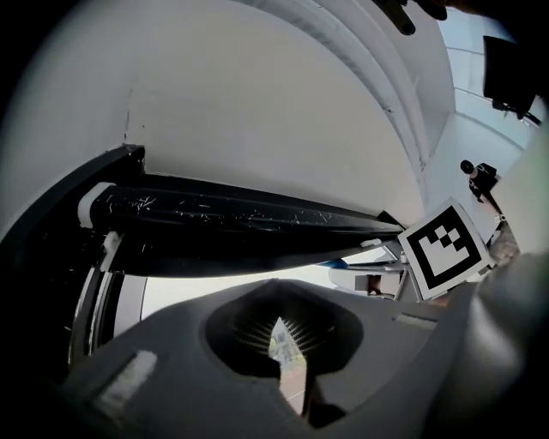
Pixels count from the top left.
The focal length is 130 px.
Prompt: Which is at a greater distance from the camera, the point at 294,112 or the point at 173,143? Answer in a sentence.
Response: Of the point at 294,112 and the point at 173,143, the more distant from the viewpoint is the point at 294,112.

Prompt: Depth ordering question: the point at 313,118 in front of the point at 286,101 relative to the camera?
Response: no

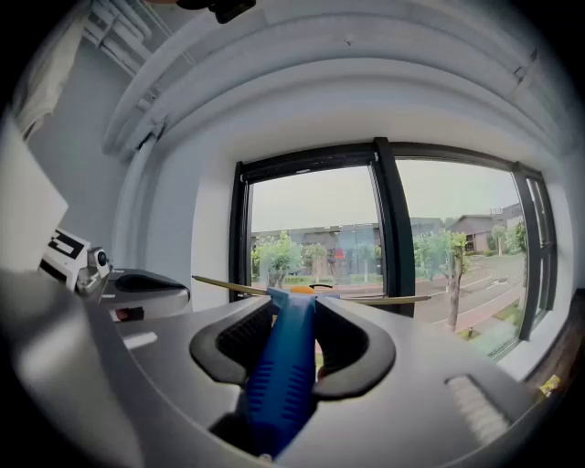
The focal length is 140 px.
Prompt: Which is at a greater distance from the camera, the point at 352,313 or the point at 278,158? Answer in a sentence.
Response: Of the point at 352,313 and the point at 278,158, the more distant from the viewpoint is the point at 278,158.

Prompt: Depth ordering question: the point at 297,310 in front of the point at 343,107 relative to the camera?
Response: yes

